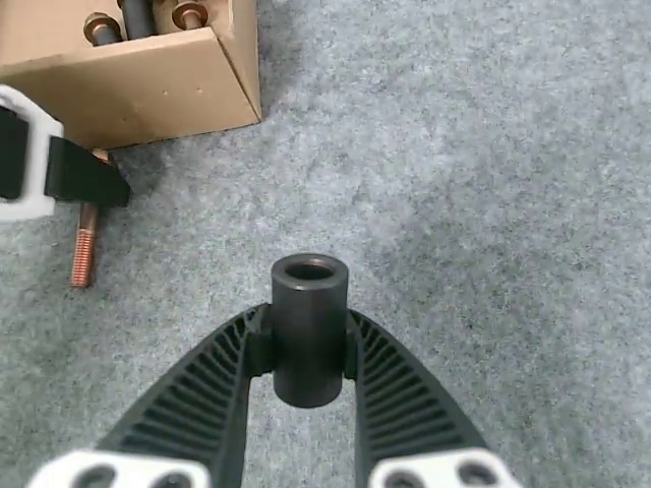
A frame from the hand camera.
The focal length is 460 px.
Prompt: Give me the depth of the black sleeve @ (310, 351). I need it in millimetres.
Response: It's about 107 mm away.

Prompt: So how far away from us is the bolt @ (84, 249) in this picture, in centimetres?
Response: I'd say 23.6 cm.

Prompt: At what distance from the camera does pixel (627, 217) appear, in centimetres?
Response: The depth is 21.6 cm.

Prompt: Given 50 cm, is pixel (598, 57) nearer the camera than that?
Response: yes

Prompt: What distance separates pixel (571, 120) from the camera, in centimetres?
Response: About 23.5 cm from the camera.

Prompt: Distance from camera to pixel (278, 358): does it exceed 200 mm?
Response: no

